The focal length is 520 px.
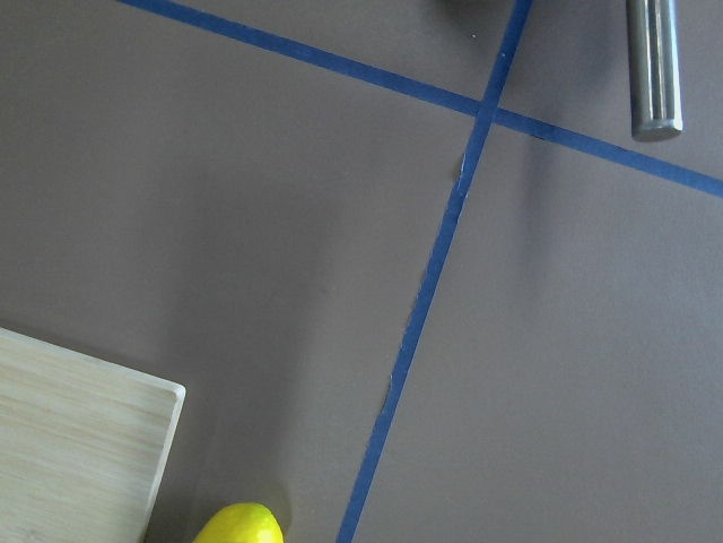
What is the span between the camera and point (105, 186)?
0.334m

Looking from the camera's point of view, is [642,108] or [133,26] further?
[133,26]

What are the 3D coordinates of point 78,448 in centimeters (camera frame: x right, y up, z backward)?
(-18.1, -11.4, -33.2)

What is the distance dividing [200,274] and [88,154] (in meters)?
0.104

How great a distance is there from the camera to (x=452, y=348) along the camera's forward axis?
338mm

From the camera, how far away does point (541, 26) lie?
0.326 m

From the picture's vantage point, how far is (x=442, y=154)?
331mm

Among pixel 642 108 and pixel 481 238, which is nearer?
pixel 642 108

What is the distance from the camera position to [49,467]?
332mm

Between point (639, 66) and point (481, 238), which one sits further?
point (481, 238)

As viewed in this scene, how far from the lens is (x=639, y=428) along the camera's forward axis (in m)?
0.341

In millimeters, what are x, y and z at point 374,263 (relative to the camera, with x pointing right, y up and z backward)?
(7, 4, -335)

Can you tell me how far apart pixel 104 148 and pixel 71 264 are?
0.253ft

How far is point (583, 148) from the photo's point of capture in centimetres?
33.1

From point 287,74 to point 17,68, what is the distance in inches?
6.76

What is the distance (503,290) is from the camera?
336 mm

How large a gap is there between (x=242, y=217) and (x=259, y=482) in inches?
6.83

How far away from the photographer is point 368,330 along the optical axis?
0.338m

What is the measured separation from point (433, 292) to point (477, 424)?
0.300ft

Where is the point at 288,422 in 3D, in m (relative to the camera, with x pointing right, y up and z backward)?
(-0.049, -0.100, -0.341)

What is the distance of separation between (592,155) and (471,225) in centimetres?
8.8
